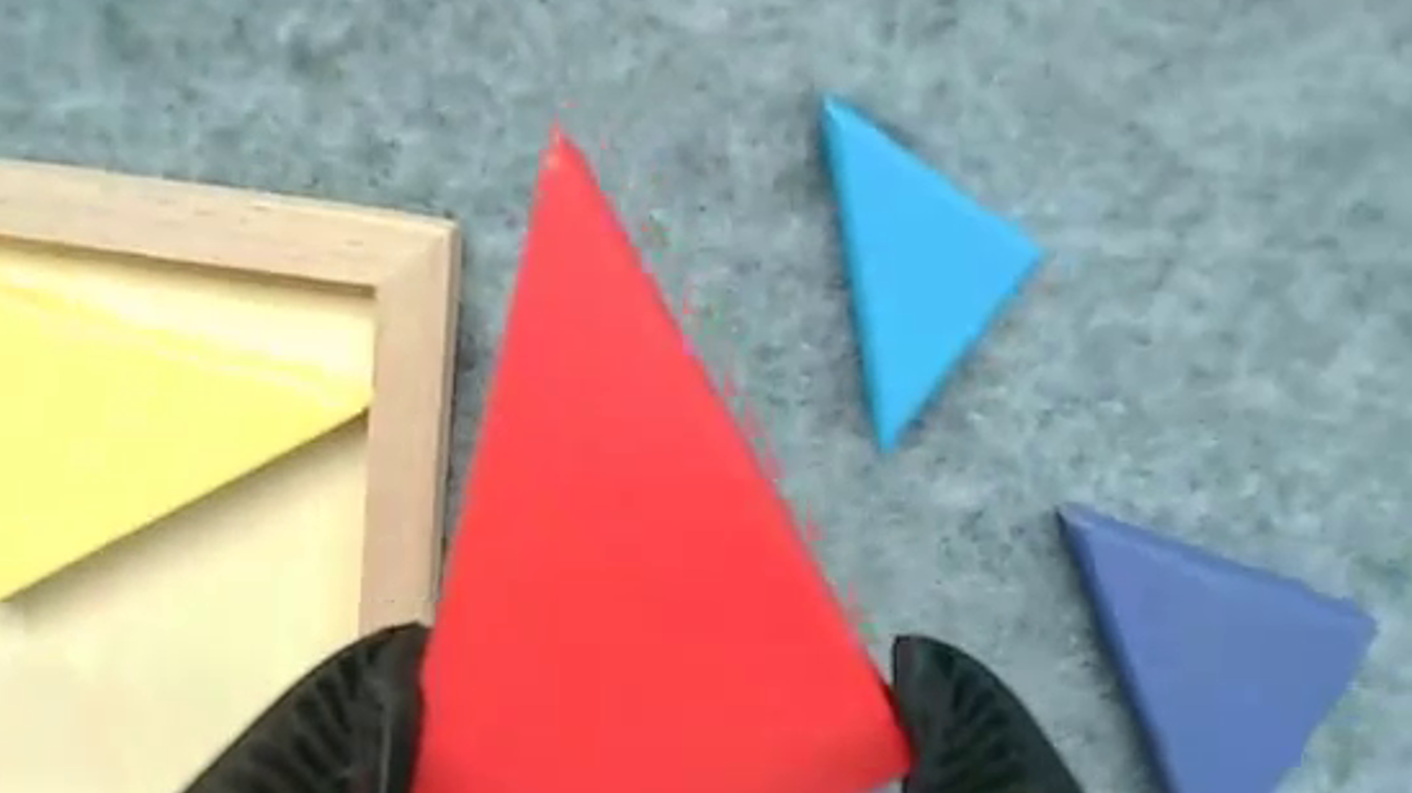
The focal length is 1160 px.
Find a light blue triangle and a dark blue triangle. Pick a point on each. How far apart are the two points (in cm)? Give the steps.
Light blue triangle: pixel (936, 263), depth ~ 14.9 cm
Dark blue triangle: pixel (1232, 655), depth ~ 16.3 cm
Offset in the image plane ~ 6.9 cm
Depth offset = 16.3 - 14.9 = 1.4 cm
Straight-line distance = sqrt(offset in the image plane**2 + depth offset**2) = sqrt(6.9**2 + 1.4**2) = 7.0 cm
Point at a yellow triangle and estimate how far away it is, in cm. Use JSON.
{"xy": [29, 426], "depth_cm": 16.1}
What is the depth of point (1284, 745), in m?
0.167
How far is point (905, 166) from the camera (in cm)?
14.6
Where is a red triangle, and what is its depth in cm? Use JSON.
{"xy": [655, 688], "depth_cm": 11.6}
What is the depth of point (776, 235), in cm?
15.8
